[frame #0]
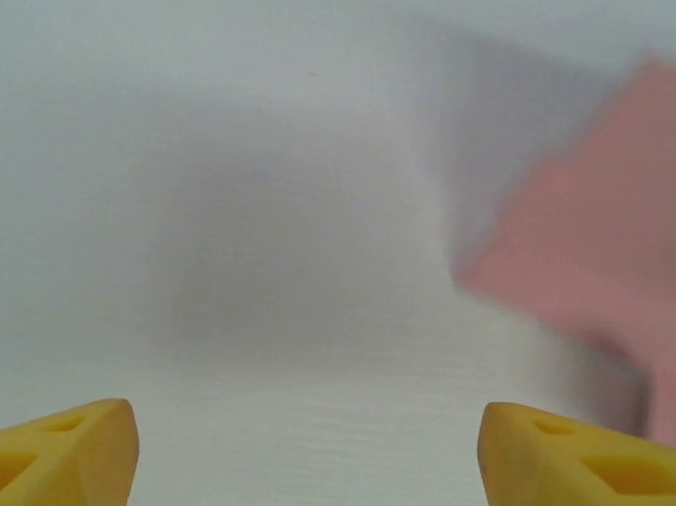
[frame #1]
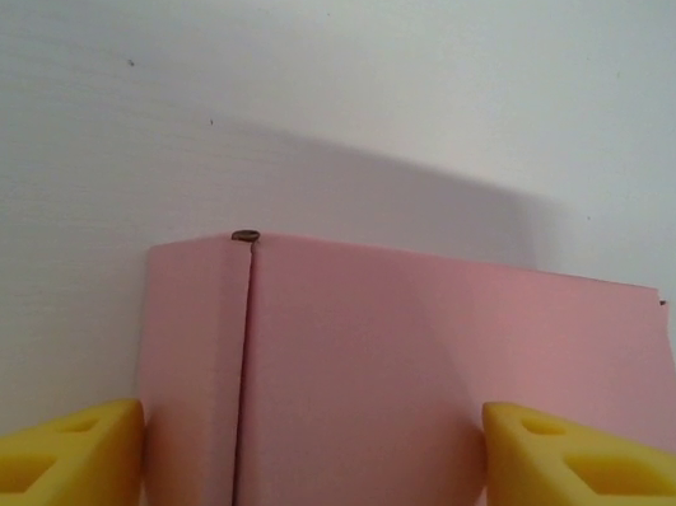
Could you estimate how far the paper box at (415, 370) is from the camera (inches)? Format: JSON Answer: {"result_in": 4}
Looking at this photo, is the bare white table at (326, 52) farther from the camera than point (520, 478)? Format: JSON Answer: {"result": true}
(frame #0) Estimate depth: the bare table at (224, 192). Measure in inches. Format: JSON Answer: {"result_in": 7}
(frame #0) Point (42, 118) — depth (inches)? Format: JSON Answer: {"result_in": 6}
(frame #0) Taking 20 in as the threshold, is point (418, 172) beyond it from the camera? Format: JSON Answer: {"result": false}
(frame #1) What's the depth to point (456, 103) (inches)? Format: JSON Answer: {"result_in": 7}
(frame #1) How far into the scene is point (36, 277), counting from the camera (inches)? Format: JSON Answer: {"result_in": 4}
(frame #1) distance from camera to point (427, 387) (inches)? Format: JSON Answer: {"result_in": 4}
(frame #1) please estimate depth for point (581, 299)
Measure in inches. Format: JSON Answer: {"result_in": 5}
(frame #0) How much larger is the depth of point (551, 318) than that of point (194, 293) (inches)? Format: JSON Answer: {"result_in": 1}
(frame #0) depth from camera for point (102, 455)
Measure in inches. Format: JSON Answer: {"result_in": 3}
